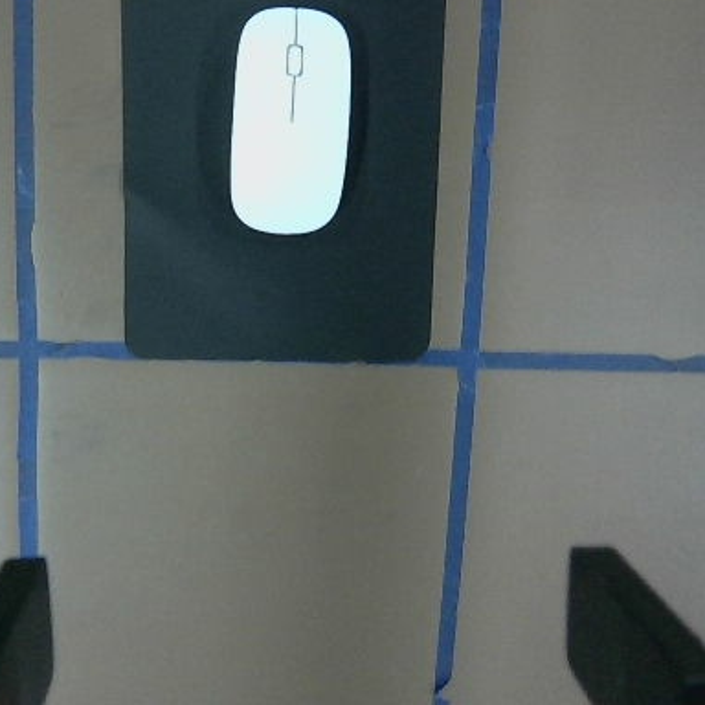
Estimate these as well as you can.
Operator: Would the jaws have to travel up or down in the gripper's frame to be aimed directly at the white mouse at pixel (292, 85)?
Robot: Move up.
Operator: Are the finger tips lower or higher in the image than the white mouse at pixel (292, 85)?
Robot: The finger tips are lower in the image.
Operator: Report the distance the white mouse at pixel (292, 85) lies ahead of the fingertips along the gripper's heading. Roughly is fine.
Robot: The white mouse at pixel (292, 85): 0.27m.
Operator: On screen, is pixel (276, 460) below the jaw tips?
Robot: No.
